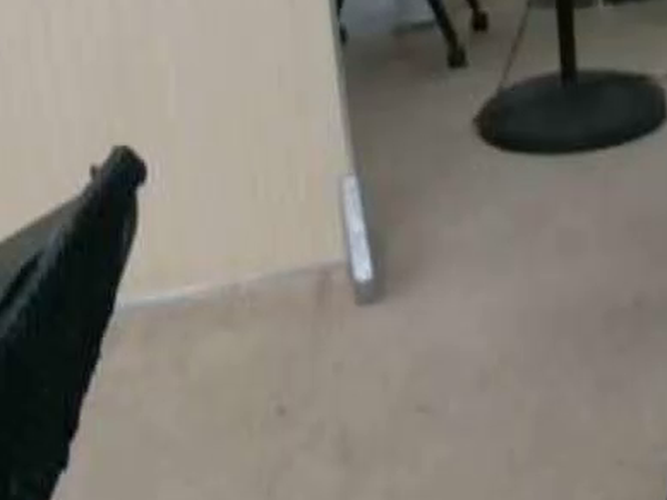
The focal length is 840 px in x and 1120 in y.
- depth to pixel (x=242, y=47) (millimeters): 1225
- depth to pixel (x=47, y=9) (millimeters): 1212
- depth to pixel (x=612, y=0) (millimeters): 2560
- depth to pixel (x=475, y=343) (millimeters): 1044
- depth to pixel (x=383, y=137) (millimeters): 1810
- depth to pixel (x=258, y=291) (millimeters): 1277
